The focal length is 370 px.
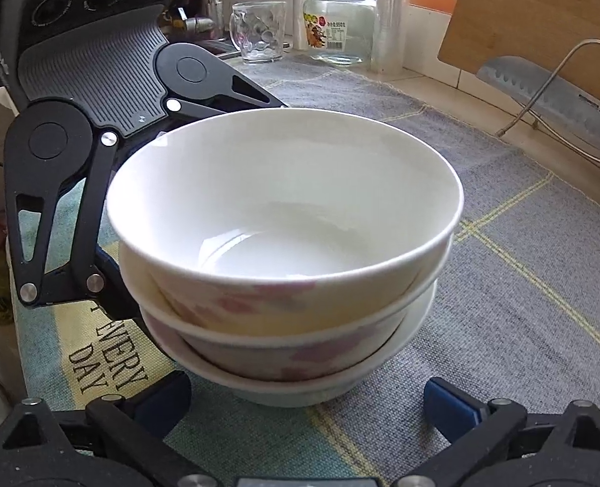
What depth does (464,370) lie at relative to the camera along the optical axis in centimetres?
15.6

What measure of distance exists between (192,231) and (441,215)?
0.086 metres

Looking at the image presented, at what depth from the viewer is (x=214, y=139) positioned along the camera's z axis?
139mm

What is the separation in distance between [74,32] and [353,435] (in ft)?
0.714

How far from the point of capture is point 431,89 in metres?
0.452

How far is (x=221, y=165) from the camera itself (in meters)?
0.141

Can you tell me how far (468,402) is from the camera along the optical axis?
3.85 inches

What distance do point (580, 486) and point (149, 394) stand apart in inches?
4.50

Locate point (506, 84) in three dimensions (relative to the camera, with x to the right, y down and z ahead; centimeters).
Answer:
(21.9, -17.9, 33.0)

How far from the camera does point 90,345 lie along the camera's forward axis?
165 millimetres

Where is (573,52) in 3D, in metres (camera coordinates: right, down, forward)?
(0.272, -0.207, 0.264)

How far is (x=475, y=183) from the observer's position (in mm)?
274

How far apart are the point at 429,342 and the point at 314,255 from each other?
7.4cm

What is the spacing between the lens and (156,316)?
0.091m

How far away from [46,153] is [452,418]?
0.602 feet

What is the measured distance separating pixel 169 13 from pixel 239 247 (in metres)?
1.156

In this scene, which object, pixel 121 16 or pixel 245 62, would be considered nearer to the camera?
pixel 121 16

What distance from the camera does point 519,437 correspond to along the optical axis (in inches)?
2.77

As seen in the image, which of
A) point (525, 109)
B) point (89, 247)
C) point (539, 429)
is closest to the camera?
point (539, 429)

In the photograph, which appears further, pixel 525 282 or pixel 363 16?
pixel 363 16

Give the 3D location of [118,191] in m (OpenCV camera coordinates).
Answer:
(-0.054, -0.017, 0.101)

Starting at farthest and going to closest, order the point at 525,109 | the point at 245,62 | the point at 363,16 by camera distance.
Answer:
the point at 245,62 > the point at 363,16 > the point at 525,109

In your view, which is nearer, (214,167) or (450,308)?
(214,167)
